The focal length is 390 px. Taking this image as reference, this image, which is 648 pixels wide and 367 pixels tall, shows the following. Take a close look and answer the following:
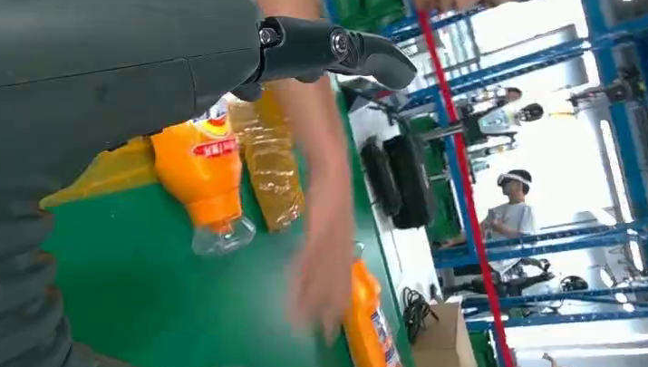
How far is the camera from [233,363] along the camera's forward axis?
40.0cm

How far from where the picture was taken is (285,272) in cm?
53.4

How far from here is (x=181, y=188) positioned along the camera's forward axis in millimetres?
341

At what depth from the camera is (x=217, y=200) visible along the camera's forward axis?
35.5 centimetres

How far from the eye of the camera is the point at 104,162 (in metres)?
0.32
